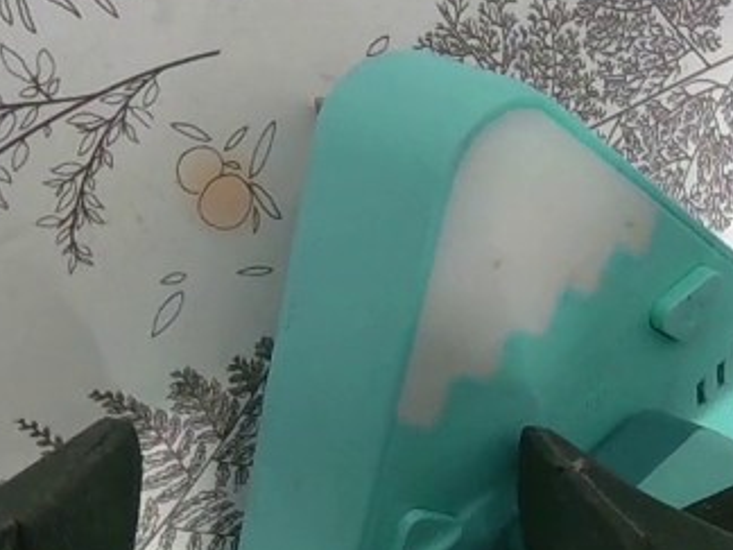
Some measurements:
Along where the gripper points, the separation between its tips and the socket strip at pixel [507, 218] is 0.010 metres.
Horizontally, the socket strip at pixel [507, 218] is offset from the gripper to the right.
